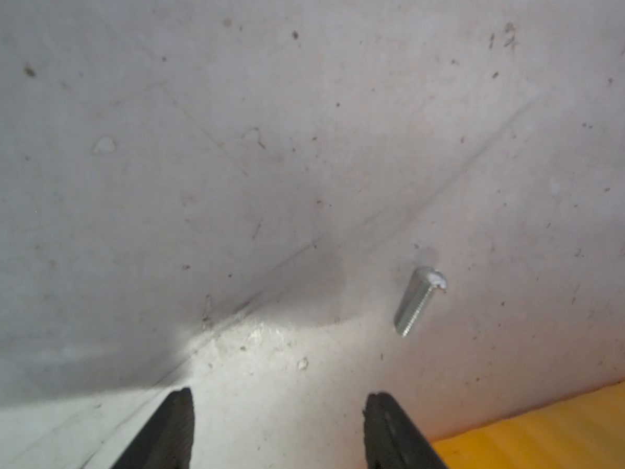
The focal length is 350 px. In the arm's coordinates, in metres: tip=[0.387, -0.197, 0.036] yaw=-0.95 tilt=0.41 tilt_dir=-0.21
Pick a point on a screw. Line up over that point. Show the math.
Screw: pixel (426, 278)
Spot straight below the gripper: (268, 374)
Offset right in the picture ≈ 0.049 m
Offset up in the picture ≈ 0.028 m
Picture right, in the arm's axes = (cos(yaw), sin(yaw)) = (cos(-0.95), sin(-0.95)) = (0.582, -0.813)
Picture up, in the arm's axes = (-sin(yaw), cos(yaw)) = (0.813, 0.582)
Move = offset right · picture right + offset up · picture up = 0.049 · (0.582, -0.813) + 0.028 · (0.813, 0.582) = (0.051, -0.024) m
Goal = tip + move = (0.387, -0.197) + (0.051, -0.024) = (0.438, -0.221) m
Length of the move = √(0.051² + (-0.024)²) = 0.056 m
Lined up before the move (within 0.02 m)? 0.056 ≥ 0.02, so no
